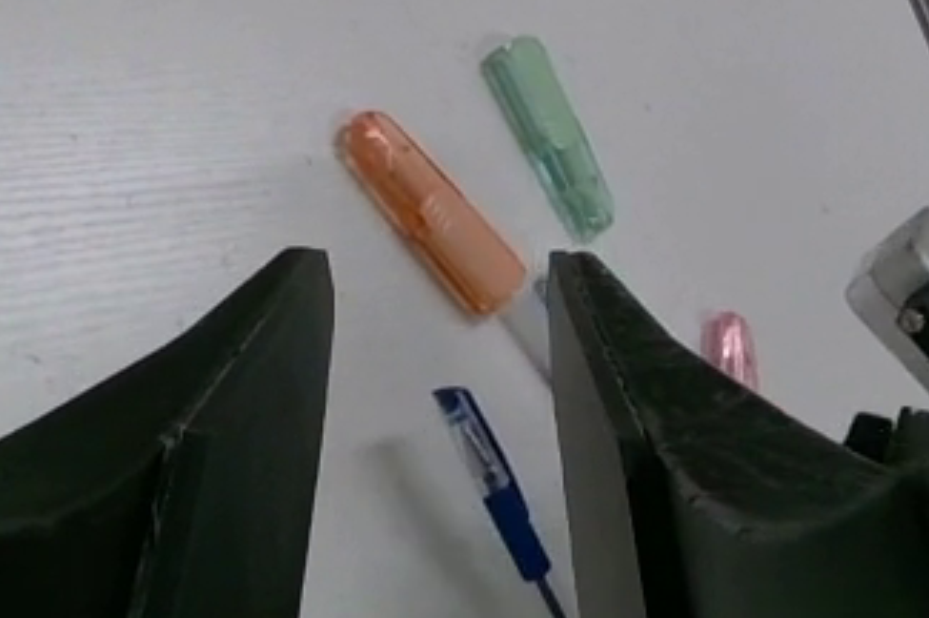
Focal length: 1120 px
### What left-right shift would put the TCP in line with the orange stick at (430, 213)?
1.1 centimetres left

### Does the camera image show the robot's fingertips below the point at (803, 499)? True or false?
false

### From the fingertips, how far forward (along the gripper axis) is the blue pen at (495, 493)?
6.6 centimetres

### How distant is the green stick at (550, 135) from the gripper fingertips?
29.7 centimetres

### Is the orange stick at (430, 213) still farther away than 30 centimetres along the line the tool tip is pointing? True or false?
false

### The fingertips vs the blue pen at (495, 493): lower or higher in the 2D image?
higher

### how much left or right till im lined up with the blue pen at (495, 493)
1.2 centimetres right

